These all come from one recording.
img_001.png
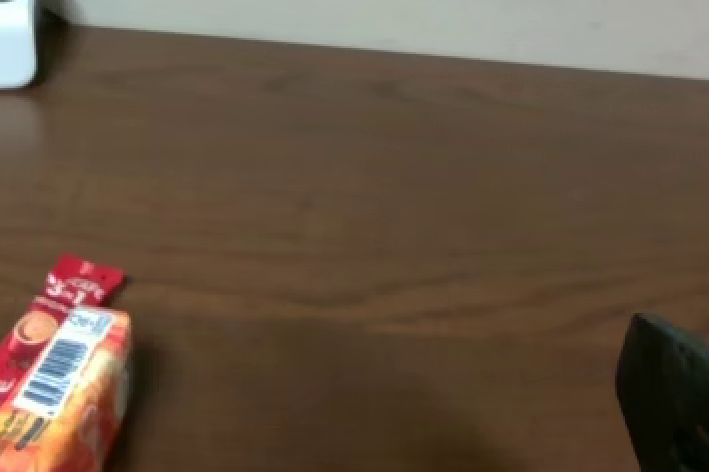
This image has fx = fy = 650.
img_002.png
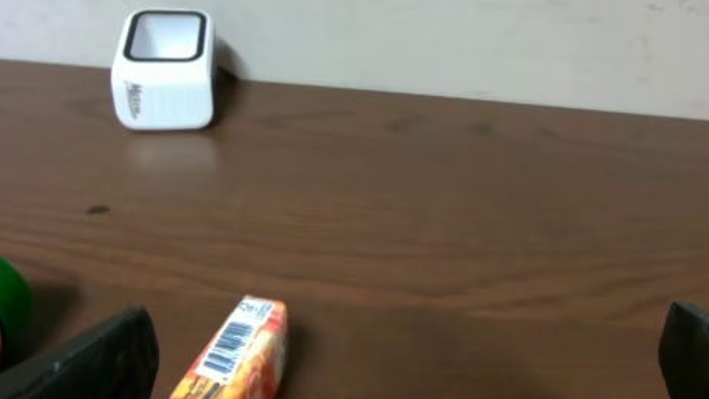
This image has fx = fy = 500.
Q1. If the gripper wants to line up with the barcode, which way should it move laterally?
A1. Left.

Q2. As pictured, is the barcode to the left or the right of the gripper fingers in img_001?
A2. Left.

